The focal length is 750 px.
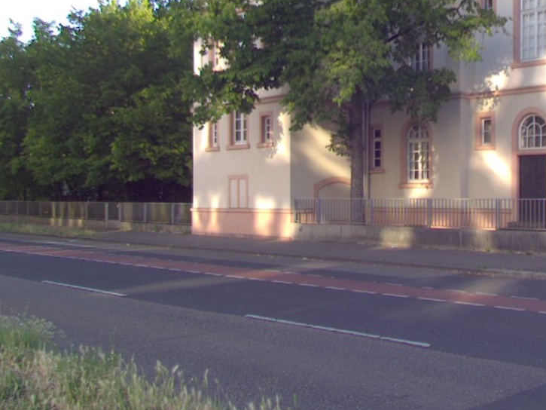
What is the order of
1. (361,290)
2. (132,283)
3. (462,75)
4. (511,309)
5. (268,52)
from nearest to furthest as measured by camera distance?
(511,309)
(361,290)
(132,283)
(268,52)
(462,75)

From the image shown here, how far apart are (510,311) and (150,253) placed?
1572 centimetres

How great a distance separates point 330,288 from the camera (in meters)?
13.1

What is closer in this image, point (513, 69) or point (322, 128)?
point (513, 69)

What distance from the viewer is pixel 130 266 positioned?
18.7 meters

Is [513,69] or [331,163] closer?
[513,69]

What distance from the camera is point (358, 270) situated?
1732 cm

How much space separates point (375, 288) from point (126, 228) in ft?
75.6

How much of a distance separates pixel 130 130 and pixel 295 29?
1388cm

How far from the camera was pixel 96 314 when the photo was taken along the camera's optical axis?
33.8ft

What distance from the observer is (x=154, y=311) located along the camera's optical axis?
10366 mm

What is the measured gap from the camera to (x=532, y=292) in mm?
12686

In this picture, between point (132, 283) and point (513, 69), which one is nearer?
point (132, 283)

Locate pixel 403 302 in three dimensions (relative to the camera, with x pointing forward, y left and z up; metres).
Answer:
(10.82, -1.90, -1.39)

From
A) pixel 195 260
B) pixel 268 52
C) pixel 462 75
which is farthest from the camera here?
pixel 462 75

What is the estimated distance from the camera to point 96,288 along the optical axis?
44.3 feet

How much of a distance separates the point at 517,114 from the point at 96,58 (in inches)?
836

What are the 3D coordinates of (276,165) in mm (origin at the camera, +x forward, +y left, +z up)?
(25871, -156, 1311)

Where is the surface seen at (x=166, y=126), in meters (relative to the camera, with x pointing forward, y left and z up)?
(36.99, 4.94, 3.65)

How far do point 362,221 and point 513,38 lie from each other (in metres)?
7.56

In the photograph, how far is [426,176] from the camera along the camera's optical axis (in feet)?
84.6

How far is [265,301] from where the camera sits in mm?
11227

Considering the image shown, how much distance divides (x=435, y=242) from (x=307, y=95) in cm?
790
